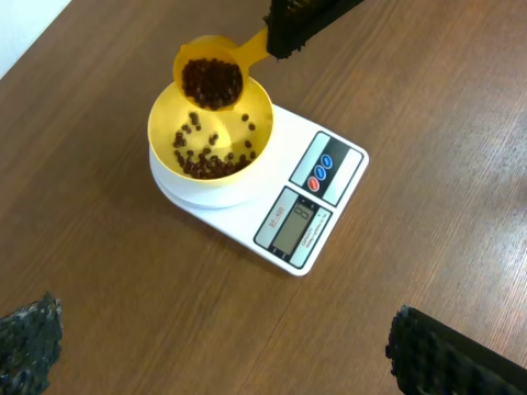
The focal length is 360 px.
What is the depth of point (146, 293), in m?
0.372
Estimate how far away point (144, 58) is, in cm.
47.3
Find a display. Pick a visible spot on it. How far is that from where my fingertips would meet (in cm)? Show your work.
Where the fingertips would meet: at (227, 324), depth ~ 9.5 cm
Display: at (286, 241), depth ~ 35.3 cm
Forward = object depth - fingertip depth = 35.3 - 9.5 = 25.8 cm
Right of the fingertips ~ 5.5 cm
Down from the fingertips ~ 1.0 cm
Total distance = sqrt(forward**2 + right**2 + down**2) = sqrt(25.8**2 + 5.5**2 + 1.0**2) = 26.4 cm
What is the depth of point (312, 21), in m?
0.246
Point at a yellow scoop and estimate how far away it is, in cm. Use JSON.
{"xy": [212, 47], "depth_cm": 28.7}
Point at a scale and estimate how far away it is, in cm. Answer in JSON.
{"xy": [276, 210], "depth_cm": 36.1}
